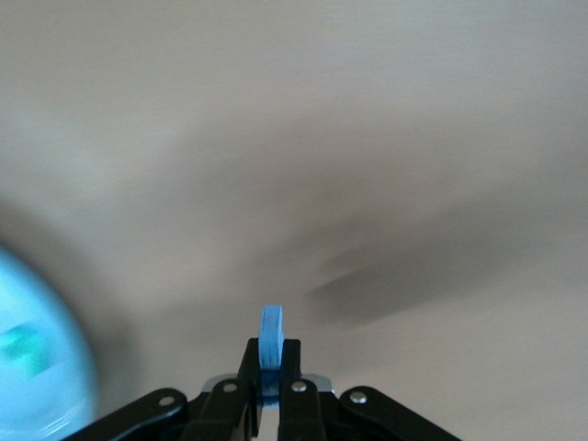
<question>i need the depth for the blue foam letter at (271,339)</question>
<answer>0.136 m</answer>
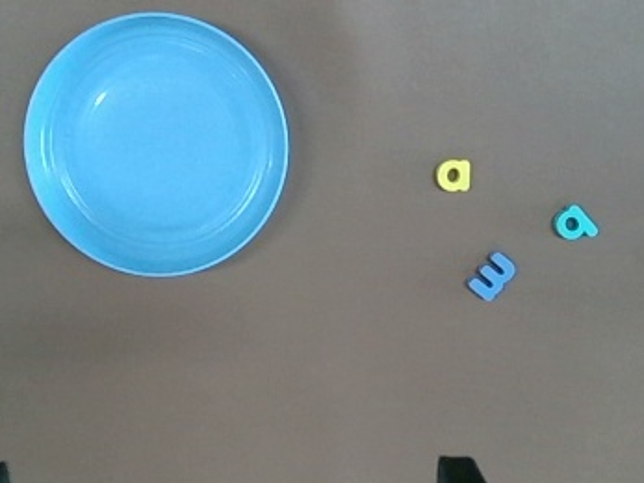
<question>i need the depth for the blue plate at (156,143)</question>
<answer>0.546 m</answer>
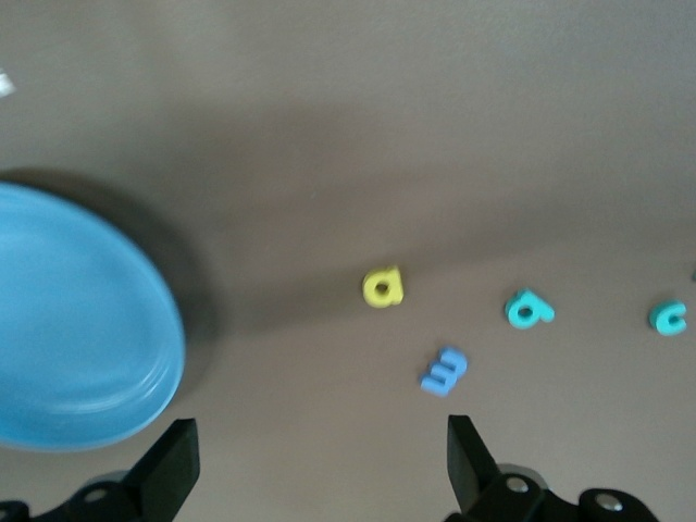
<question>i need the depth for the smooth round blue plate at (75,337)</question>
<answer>0.291 m</answer>
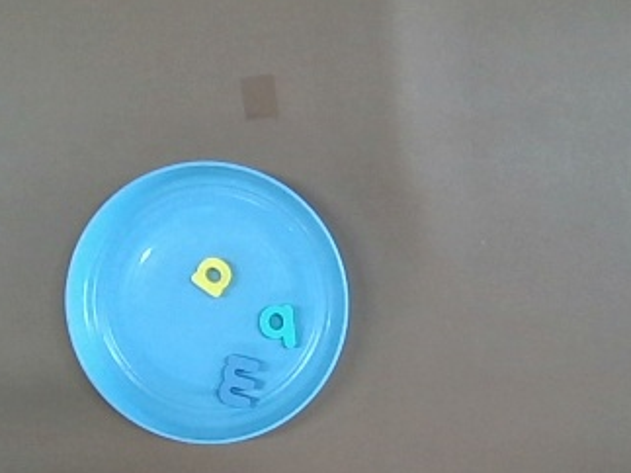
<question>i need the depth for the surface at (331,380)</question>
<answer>0.552 m</answer>
